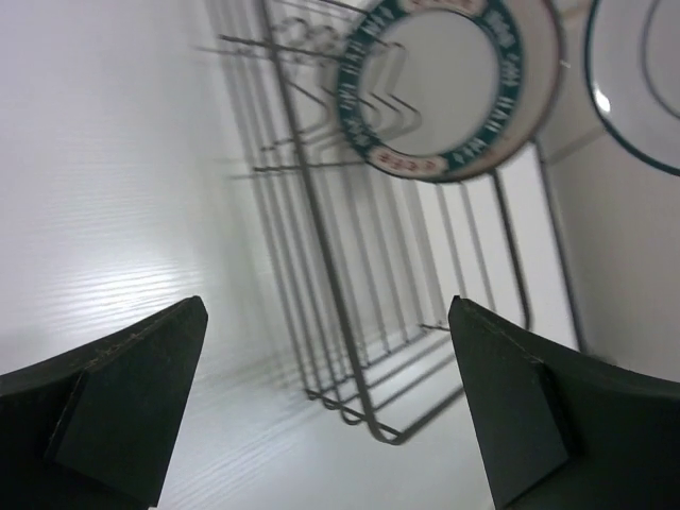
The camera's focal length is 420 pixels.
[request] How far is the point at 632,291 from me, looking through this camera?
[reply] About 899 millimetres.
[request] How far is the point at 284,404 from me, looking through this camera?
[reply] About 341 millimetres.
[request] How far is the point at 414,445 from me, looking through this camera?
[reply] About 439 millimetres.
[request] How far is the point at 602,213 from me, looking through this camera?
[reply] About 923 millimetres.
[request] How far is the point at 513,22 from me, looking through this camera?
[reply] About 343 millimetres.
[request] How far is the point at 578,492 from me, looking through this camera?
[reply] About 73 millimetres.
